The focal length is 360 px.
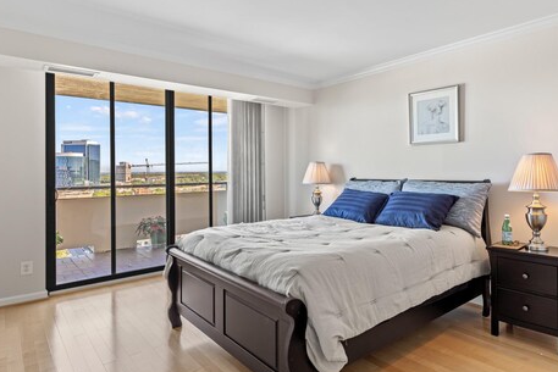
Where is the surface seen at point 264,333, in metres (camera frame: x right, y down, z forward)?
(-0.07, 0.80, 1.98)

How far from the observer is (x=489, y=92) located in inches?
122

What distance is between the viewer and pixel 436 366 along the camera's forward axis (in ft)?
7.38

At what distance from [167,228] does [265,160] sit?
5.32ft

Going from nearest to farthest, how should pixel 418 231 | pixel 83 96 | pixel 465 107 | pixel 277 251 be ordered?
pixel 277 251, pixel 418 231, pixel 465 107, pixel 83 96

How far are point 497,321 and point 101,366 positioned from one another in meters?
2.79

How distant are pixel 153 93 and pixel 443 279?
376cm

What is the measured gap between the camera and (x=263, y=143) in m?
5.26

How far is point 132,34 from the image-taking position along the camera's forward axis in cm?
335

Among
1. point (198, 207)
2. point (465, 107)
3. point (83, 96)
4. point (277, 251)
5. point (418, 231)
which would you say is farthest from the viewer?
point (198, 207)

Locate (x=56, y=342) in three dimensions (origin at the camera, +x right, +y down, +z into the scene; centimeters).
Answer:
(-160, 113, 285)

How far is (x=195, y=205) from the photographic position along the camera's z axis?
482cm

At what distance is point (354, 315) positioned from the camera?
193 cm

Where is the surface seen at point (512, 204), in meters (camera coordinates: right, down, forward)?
(2.05, 0.16, 2.96)

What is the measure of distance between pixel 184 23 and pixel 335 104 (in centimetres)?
227

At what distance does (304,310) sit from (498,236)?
2275 millimetres

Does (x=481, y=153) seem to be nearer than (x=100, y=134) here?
Yes

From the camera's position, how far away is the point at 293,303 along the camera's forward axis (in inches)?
68.7

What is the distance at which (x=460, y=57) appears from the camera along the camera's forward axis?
329 cm

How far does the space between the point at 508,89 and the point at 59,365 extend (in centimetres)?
398

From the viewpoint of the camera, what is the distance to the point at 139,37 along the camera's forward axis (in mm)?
3399

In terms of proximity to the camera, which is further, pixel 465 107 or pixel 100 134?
pixel 100 134

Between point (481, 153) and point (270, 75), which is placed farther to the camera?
point (270, 75)
